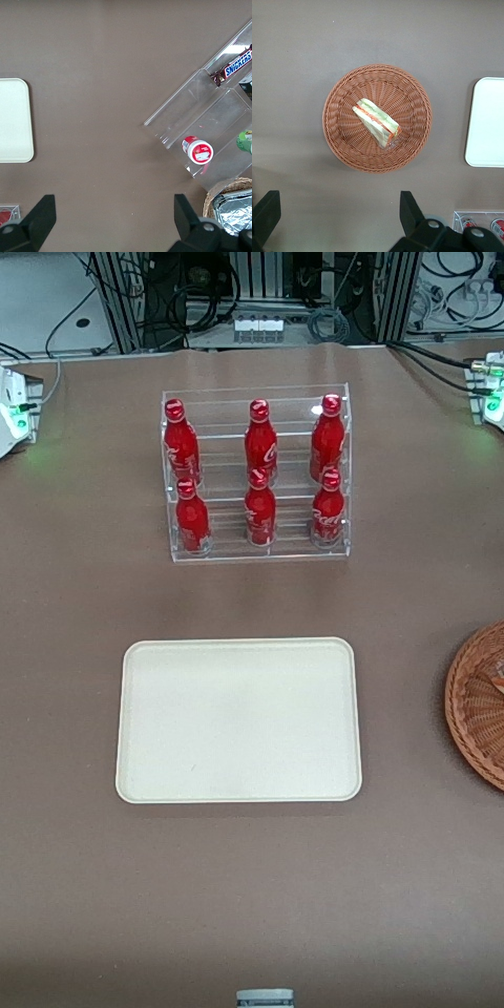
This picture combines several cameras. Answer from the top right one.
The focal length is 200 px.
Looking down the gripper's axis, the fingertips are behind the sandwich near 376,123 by 34 centimeters.
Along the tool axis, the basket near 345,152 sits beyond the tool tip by 40 centimeters.
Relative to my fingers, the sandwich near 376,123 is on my right.
